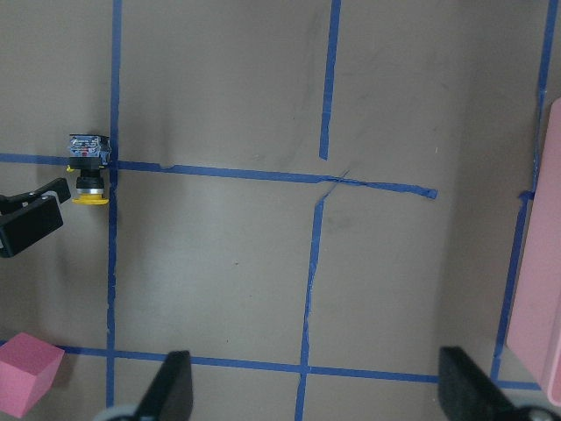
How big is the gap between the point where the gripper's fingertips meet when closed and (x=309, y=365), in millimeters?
367

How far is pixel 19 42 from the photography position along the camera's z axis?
0.456m

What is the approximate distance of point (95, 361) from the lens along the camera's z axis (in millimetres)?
508

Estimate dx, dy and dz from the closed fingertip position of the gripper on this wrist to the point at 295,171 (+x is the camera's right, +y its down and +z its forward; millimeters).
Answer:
(4, -104, 309)

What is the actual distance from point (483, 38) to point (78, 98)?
1.502 feet

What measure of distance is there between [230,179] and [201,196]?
4.1cm

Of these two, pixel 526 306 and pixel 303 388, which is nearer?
pixel 526 306

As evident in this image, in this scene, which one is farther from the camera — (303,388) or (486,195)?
(303,388)

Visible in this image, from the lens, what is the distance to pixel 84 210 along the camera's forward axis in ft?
1.583

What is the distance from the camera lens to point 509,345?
1.586 feet

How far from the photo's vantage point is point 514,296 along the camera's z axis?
0.484 metres

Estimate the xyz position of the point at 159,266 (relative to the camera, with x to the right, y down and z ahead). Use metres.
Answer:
(-0.146, 0.065, 0.489)

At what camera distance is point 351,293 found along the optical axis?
48.8 cm

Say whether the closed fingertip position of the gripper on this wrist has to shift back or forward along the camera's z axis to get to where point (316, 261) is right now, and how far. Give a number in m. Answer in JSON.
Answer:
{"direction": "forward", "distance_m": 0.323}

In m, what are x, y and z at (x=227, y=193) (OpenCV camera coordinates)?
(-0.063, -0.022, 0.475)

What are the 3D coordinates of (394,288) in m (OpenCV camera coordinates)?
(0.135, 0.092, 0.486)

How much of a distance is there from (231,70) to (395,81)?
183 mm

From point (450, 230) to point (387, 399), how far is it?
22.4cm

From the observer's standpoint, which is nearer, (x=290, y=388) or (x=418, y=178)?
(x=418, y=178)

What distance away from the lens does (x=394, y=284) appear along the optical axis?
48.5 cm

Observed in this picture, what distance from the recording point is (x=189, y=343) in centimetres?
50.1

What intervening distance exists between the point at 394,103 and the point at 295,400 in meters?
0.377

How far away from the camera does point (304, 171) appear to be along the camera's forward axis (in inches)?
18.47

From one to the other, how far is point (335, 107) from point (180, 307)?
0.983 ft

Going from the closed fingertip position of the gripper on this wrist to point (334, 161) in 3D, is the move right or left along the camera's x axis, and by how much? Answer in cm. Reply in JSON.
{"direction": "right", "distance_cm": 4.8}
